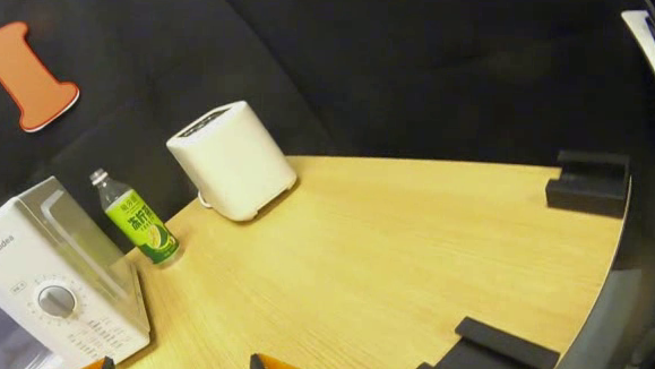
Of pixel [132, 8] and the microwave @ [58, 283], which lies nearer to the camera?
microwave @ [58, 283]
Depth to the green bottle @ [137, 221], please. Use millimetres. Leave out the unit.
486
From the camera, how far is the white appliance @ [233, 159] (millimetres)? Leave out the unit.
478
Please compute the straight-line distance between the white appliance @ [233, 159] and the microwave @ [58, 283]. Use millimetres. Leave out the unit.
290
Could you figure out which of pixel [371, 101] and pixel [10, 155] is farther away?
pixel [371, 101]
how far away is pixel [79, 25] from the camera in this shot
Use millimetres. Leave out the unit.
631
